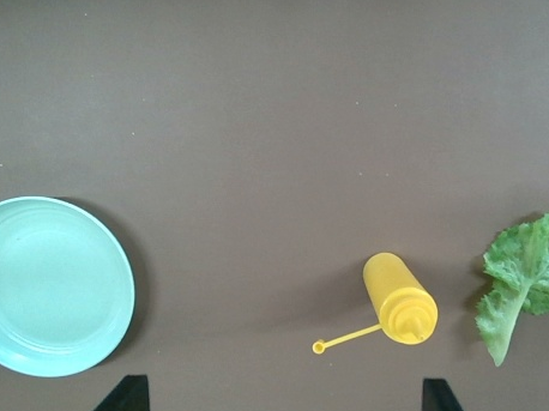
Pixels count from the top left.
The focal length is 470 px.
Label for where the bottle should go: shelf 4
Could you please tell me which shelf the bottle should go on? The bottle should go on shelf 4.
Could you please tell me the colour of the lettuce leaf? The lettuce leaf is green.
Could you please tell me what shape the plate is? Round, like a circle.
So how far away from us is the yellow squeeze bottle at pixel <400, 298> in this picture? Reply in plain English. It's 37 cm away.
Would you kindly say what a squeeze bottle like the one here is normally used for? It is normally used for holding and dispensing sauces or condiments.
